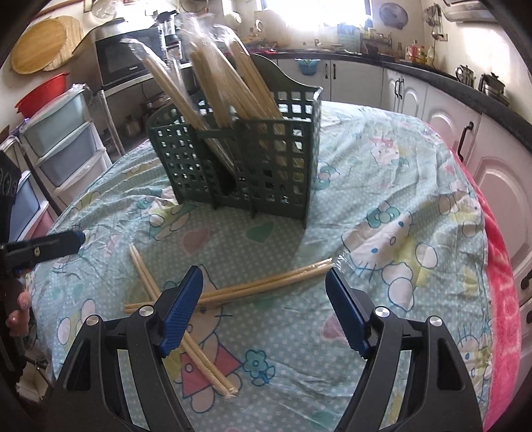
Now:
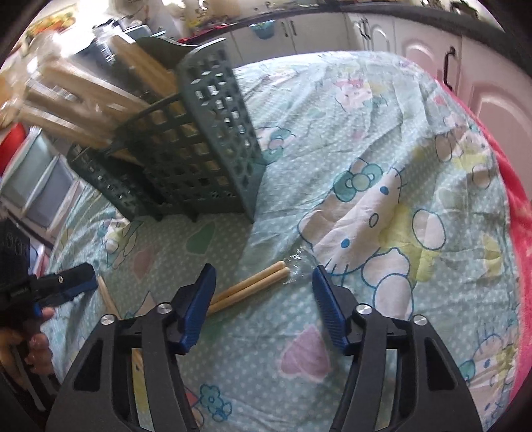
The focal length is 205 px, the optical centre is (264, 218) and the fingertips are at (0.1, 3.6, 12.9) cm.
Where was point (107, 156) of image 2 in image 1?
[200, 138]
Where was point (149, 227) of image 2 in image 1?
[203, 212]
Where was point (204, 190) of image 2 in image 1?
[278, 194]
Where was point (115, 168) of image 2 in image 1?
[202, 151]
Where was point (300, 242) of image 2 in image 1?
[342, 247]
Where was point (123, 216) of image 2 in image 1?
[174, 196]
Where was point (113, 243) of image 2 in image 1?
[159, 218]
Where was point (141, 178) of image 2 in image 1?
[220, 168]
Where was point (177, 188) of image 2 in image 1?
[256, 186]
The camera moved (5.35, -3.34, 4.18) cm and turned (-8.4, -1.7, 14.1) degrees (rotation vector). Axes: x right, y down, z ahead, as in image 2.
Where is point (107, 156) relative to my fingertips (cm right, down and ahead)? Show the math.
Same point in image 1: (200, 138)
Lens distortion: too large to triangulate
Estimated depth: about 11.9 cm
Right of the camera: about -12.2 cm
Down from the camera: about -4.9 cm
From the fingertips = (right, down, depth) - fingertips = (-12.2, -4.9, 11.9) - (0.1, 3.6, 12.9) = (-12.3, -8.5, -1.0) cm
If I closed now, would that point be between the fingertips? no
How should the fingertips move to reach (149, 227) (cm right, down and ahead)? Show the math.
Same point in image 1: (203, 212)
Lens distortion: too large to triangulate
Estimated depth: about 18.9 cm
Right of the camera: about -12.0 cm
Down from the camera: about 0.9 cm
From the fingertips = (right, down, depth) - fingertips = (-12.0, 0.9, 18.9) - (0.1, 3.6, 12.9) = (-12.1, -2.7, 6.0) cm
If I closed now, would that point be between the fingertips? no
